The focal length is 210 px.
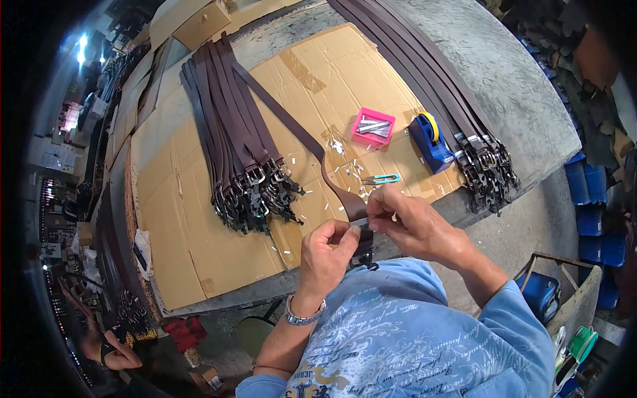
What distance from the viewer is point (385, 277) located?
14.95 inches

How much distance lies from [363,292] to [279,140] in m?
0.492

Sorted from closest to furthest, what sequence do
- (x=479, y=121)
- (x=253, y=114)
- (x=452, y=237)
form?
(x=452, y=237) → (x=479, y=121) → (x=253, y=114)

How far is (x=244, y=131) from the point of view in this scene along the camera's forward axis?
0.595 metres

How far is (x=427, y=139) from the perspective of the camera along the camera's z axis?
0.473 m

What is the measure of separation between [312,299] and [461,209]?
0.475m

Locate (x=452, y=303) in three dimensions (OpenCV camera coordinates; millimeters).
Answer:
(824, 700, 1155)

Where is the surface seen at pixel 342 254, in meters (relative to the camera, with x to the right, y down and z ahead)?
(0.008, 0.066, 0.269)

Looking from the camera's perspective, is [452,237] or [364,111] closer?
[452,237]

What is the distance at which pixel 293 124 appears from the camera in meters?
0.593

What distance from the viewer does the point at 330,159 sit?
0.570m

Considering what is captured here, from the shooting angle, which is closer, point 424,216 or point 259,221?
point 424,216

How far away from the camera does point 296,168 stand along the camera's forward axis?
583mm

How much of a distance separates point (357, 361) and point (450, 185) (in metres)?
0.495

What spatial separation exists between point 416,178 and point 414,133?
0.128 m

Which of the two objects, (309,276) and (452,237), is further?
(309,276)

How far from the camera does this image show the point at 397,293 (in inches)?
12.59

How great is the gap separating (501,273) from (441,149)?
1.106ft

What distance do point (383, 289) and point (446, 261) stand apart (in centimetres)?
14.4

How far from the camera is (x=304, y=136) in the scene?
584 millimetres

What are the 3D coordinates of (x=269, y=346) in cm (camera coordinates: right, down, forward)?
(-11.8, 25.0, 28.3)

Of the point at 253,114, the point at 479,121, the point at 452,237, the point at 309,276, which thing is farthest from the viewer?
the point at 253,114

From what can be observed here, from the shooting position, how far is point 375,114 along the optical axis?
53.7cm
